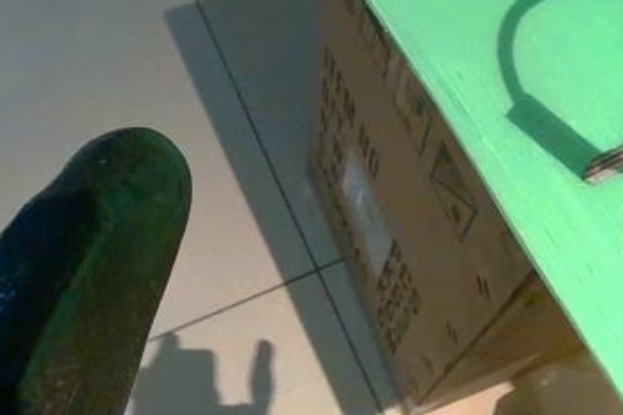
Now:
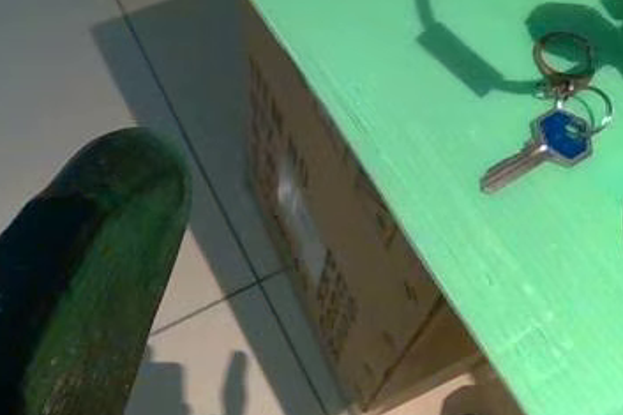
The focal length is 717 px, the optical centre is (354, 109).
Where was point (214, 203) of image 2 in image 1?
[277, 191]
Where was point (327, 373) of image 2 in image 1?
[381, 366]
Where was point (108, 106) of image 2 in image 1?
[179, 89]
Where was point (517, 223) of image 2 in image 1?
[619, 214]
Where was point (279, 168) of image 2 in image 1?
[347, 158]
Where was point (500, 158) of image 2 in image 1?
[602, 149]
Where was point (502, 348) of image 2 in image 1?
[601, 336]
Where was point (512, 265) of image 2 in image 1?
[613, 256]
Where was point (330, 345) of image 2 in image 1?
[387, 337]
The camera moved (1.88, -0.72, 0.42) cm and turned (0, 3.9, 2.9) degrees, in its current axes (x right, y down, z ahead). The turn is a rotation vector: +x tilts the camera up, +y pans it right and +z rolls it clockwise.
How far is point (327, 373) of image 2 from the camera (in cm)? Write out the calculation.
Same point in image 1: (381, 366)
Lens distortion: small
Without the rotation = (381, 366) rotated by (0, -3.9, -2.9) degrees = (345, 365)
Disparity in x = 345 - 327 = 18 px
Pixels from centre = 345 - 354 = -9 px
Depth = (focal length · move right - pixels from centre · move ahead) / disparity = (717 · 1.88 - (-9) · 0.42) / 18 = (1347.96 - (-3.78)) / 18 = 1351.74 / 18 = 75.1 cm
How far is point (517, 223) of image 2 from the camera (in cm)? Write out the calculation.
Same point in image 1: (619, 214)
Lens distortion: small
Without the rotation = (619, 214) rotated by (0, -3.9, -2.9) degrees = (570, 200)
Disparity in x = 570 - 517 = 53 px
Pixels from centre = 570 - 354 = 216 px
Depth = (focal length · move right - pixels from centre · move ahead) / disparity = (717 · 1.88 - 216 · 0.42) / 53 = (1347.96 - 90.72) / 53 = 1257.24 / 53 = 23.7 cm
